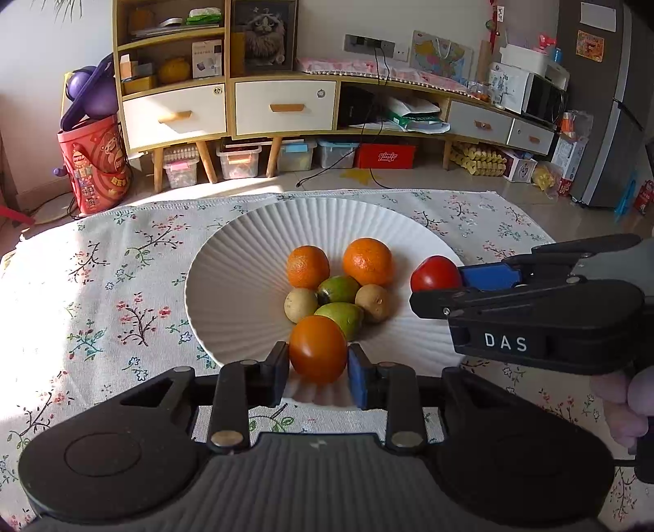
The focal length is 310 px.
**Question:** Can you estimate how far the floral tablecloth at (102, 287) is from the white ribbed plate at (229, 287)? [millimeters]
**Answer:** 140 millimeters

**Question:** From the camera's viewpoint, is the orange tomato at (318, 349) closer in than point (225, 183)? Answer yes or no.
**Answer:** yes

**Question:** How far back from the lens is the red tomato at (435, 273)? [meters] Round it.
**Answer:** 0.19 meters

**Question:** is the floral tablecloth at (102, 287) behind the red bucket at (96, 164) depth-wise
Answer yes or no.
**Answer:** no

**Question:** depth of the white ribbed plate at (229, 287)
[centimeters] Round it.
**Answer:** 22 centimeters

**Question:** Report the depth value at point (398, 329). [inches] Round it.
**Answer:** 8 inches

